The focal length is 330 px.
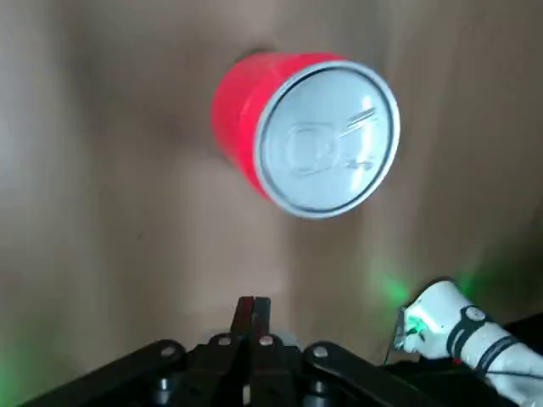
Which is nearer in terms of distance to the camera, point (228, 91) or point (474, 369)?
point (228, 91)

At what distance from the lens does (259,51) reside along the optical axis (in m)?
0.48

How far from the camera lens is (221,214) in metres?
0.56

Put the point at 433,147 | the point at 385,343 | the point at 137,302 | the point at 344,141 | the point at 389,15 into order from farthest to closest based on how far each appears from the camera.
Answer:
the point at 385,343 → the point at 433,147 → the point at 137,302 → the point at 389,15 → the point at 344,141

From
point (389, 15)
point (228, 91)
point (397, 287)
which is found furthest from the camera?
point (397, 287)

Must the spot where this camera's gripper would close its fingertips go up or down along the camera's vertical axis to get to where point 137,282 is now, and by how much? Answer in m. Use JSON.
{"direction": "down", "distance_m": 0.076}

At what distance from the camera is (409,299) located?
0.81m

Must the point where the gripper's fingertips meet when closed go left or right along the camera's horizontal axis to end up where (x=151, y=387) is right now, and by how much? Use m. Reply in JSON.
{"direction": "left", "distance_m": 0.029}

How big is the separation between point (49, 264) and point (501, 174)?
0.91 meters

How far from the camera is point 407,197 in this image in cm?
67.7

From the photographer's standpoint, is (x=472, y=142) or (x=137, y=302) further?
(x=472, y=142)

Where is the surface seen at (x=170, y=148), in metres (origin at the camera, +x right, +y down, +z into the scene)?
(-0.152, -0.089, 0.490)

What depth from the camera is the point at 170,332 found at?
62.1cm

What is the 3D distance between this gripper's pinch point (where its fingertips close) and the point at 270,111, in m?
0.21

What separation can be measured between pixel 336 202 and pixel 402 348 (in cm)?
66.7

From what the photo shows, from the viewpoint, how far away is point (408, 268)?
2.516 feet

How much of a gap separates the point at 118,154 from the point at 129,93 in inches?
3.43

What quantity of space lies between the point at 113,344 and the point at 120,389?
1.948 ft

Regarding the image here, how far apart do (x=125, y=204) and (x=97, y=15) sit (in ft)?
0.83

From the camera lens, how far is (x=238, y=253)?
601 millimetres

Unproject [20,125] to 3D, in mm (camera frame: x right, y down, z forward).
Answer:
(-323, -106, 418)

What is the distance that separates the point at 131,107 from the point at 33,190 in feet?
0.59

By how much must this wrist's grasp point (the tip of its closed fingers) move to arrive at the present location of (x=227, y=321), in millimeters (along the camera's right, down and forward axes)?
(-82, 176, 499)

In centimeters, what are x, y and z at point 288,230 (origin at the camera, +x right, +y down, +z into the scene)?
(3.0, 4.1, 61.6)

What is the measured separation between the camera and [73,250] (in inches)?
19.75

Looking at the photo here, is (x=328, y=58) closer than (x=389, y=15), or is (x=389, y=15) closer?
(x=328, y=58)

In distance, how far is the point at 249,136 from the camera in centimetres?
33.1
